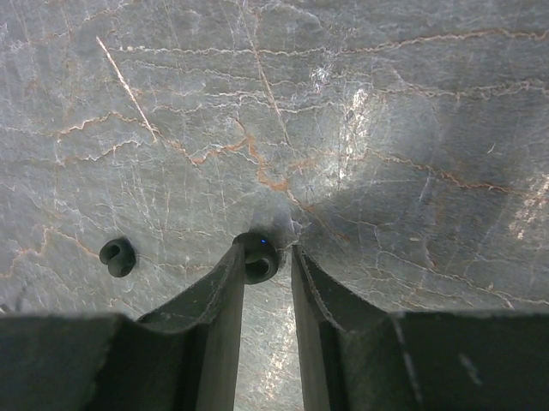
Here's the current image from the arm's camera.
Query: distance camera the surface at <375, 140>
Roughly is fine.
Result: 0.12 m
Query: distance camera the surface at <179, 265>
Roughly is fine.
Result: 0.20 m
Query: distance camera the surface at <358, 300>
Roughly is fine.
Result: 0.09 m
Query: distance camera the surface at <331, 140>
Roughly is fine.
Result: 0.13 m
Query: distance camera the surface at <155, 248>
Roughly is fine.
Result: 0.21 m
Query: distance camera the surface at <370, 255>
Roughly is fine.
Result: 0.14 m
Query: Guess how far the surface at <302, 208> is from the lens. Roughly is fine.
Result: 0.15 m
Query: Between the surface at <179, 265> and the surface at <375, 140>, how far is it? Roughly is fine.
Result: 0.14 m
